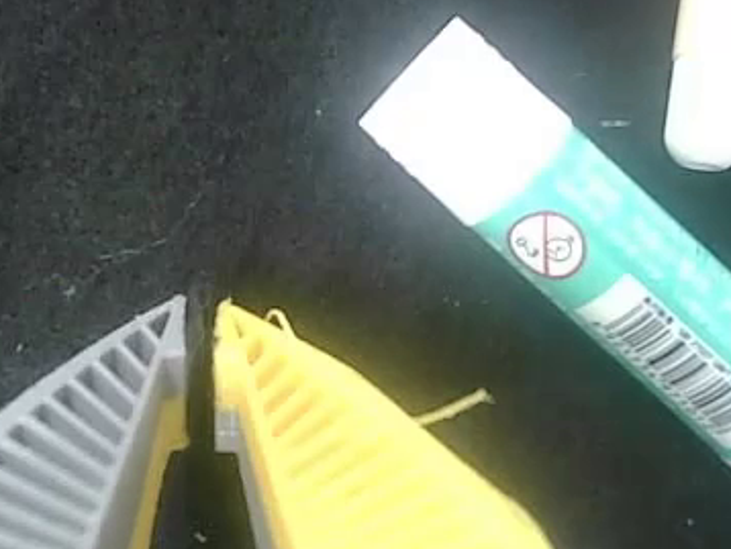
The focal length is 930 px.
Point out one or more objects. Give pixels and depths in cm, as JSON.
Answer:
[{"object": "smooth cylindrical glue stick", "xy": [631, 266], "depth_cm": 12.0}]

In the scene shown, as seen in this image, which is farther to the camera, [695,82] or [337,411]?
[695,82]

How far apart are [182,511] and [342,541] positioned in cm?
4.6

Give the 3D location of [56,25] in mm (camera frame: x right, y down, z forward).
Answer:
(-45, -36, 130)

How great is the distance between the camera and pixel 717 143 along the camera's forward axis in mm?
143

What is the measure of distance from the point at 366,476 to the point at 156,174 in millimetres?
57

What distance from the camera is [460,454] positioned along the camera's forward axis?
14.0 centimetres

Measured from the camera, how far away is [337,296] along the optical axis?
0.450 feet

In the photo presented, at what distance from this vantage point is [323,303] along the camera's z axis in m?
0.14

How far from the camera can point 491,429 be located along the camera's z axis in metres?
0.14

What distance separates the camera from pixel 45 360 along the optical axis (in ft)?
0.43

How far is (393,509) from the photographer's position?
97 mm

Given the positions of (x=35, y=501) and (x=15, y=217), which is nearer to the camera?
(x=35, y=501)

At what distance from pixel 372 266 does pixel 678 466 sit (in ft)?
0.18

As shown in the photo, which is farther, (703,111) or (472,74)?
(703,111)

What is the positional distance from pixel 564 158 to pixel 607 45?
1.36 inches

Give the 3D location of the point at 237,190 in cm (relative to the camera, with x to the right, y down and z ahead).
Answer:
(-1.9, -1.2, 13.5)

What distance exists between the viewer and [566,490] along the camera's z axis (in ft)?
0.47
